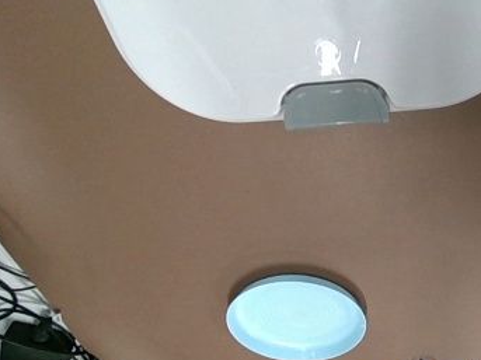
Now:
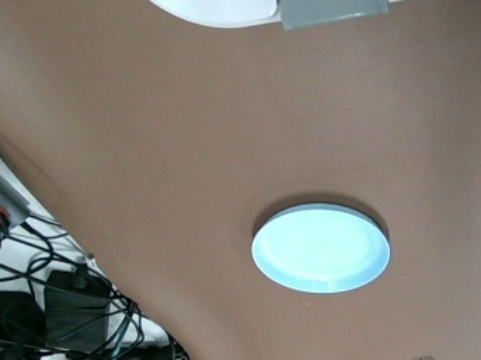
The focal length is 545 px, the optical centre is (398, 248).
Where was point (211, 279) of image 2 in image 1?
[180, 341]
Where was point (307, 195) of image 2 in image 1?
[288, 266]
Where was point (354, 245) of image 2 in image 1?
[330, 317]
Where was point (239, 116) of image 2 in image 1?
[227, 188]
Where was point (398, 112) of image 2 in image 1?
[386, 195]
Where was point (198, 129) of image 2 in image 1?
[184, 197]
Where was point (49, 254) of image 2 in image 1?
[12, 305]
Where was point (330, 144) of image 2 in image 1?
[315, 220]
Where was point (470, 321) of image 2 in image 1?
out of view
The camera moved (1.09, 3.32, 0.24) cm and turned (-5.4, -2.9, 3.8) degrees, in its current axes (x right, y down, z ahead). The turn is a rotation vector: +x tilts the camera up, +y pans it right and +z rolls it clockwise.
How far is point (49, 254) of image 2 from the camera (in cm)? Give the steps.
Match in image 1: (12, 305)
Lens distortion: too large to triangulate
Estimated depth ≈ 74.7 cm
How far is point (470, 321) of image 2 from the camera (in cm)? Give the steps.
Match in image 1: out of view, so can't triangulate
Estimated depth ≈ 94.8 cm
